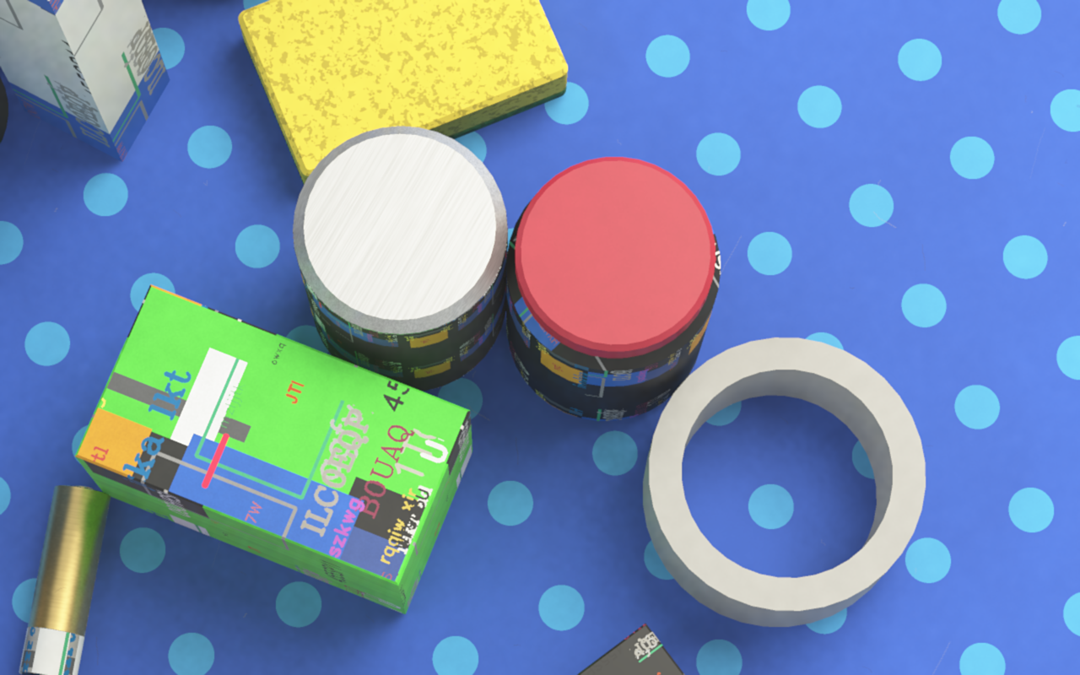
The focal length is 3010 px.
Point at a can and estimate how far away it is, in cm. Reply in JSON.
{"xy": [404, 255], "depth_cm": 103.2}
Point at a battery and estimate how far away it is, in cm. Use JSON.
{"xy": [65, 581], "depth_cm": 109.6}
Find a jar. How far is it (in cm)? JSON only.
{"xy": [610, 288], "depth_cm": 102.1}
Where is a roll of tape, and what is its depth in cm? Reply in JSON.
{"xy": [826, 389], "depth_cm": 110.5}
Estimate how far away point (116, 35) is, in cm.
105.7
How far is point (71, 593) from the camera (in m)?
1.096
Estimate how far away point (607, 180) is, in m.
1.029
